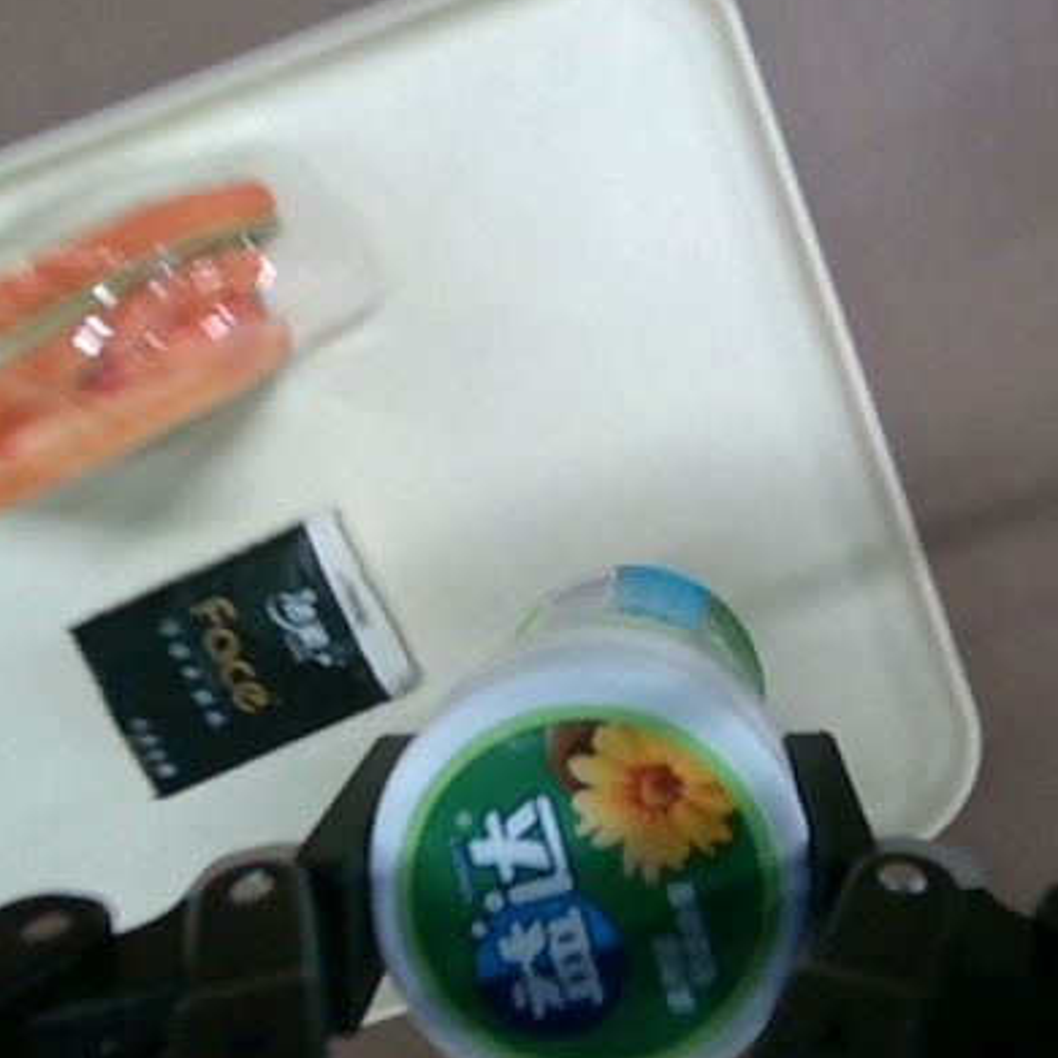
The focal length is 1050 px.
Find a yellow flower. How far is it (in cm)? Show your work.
Pixel: (652, 804)
Endpoints: (592, 754), (693, 848)
Apparent span = sqrt((693 - 592)^2 + (848 - 754)^2) = 138 px
Actual span: about 1.6 cm
Depth = focal length * actual span / apparent span = 1050 * 1.6 / 138 = 12.2 cm
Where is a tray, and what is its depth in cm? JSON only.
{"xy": [603, 370], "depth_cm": 29.3}
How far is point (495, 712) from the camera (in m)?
0.125
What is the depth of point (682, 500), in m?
0.296
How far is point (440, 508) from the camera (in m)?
0.298
